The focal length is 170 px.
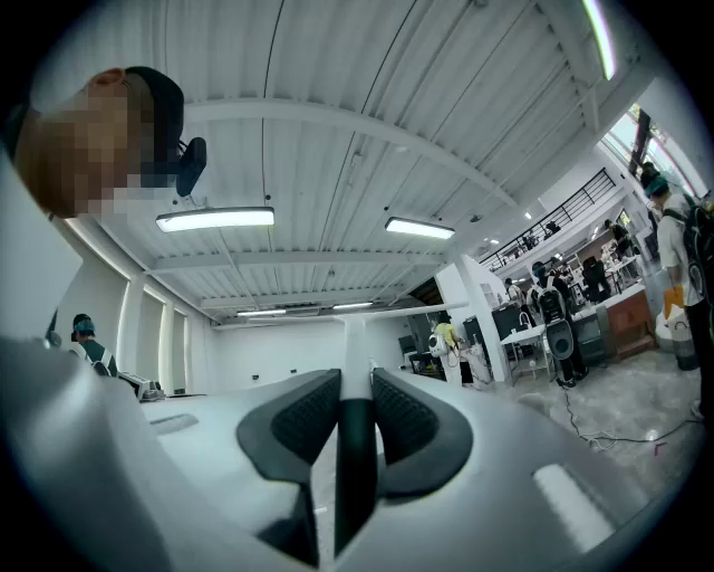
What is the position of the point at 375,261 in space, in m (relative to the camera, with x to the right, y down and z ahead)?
(0.368, -0.456, 3.131)

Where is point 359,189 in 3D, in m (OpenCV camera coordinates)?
(0.047, -1.134, 1.814)

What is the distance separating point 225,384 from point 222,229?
15.450 feet

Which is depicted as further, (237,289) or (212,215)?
(237,289)

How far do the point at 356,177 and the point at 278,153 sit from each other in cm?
82.9

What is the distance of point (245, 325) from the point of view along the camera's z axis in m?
4.216

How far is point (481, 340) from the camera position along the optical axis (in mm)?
3129

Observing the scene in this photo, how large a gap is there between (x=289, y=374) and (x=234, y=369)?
1708 millimetres

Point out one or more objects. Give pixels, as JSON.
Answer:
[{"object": "handle", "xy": [354, 447]}]

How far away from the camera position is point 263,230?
2058 mm

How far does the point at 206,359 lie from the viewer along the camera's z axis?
138.26 inches

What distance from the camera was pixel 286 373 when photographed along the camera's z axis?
4695 millimetres

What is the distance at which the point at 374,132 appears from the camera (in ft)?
3.540

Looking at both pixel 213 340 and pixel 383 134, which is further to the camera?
pixel 213 340

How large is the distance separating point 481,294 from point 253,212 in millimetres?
4190

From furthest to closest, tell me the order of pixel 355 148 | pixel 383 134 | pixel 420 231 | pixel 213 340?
1. pixel 213 340
2. pixel 420 231
3. pixel 355 148
4. pixel 383 134

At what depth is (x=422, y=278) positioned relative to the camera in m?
4.542

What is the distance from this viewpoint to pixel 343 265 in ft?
11.259
